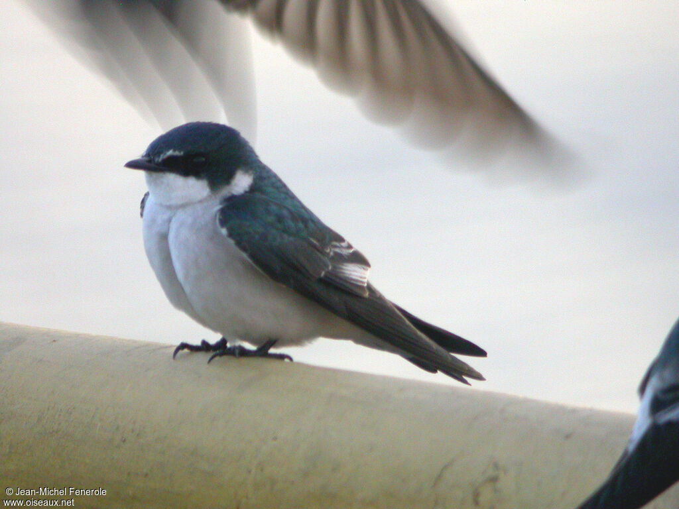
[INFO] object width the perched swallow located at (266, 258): 54mm
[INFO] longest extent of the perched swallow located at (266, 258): 120mm
